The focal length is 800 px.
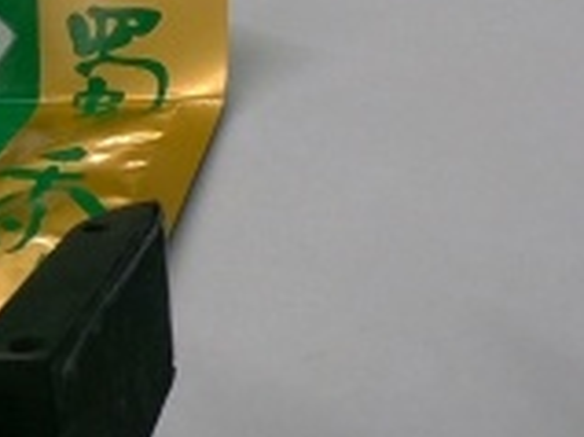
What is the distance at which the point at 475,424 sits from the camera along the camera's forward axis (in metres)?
0.156

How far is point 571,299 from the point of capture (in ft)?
0.580

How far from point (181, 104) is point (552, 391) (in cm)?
13.3

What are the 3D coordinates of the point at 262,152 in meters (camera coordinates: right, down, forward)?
(-0.008, -0.019, 0.225)

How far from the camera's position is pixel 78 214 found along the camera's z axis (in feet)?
0.658

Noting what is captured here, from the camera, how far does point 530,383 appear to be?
16.1 cm

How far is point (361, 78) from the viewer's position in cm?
25.0

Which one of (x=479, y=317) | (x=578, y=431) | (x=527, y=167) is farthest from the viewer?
(x=527, y=167)

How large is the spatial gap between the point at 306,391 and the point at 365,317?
0.074 feet

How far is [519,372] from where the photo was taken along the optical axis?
16.3 cm

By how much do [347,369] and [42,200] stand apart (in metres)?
0.090

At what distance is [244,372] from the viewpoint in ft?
0.556

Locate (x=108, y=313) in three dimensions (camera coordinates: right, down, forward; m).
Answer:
(-0.017, 0.009, 0.077)

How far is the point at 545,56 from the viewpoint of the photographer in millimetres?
250

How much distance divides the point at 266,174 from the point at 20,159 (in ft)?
0.219

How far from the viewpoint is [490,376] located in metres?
0.163

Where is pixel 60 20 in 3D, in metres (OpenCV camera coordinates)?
(-0.069, -0.060, 0.243)

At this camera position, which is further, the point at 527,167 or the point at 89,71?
the point at 89,71

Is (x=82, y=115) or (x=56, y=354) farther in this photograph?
(x=82, y=115)

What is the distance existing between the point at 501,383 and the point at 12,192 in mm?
129

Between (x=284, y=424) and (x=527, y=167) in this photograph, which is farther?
(x=527, y=167)

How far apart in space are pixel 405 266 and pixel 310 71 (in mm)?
90

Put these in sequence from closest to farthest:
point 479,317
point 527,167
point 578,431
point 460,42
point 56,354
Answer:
point 56,354, point 578,431, point 479,317, point 527,167, point 460,42
